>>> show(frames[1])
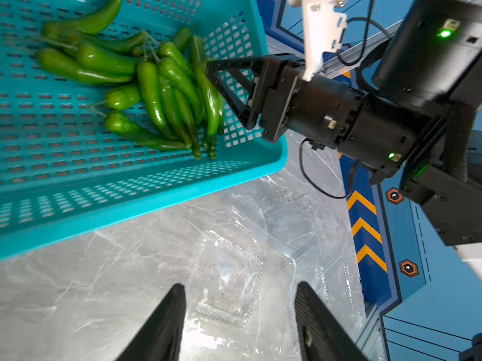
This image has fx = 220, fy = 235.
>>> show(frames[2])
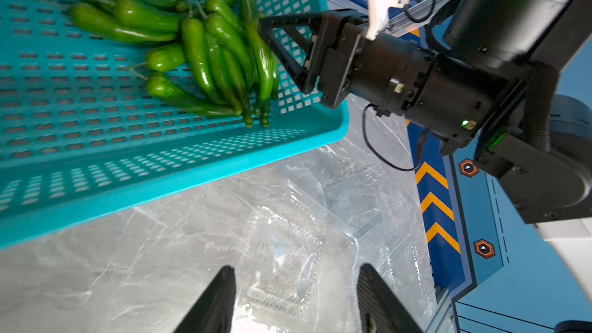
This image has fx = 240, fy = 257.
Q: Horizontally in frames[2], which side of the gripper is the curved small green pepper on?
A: left
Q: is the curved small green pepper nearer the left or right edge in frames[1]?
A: left
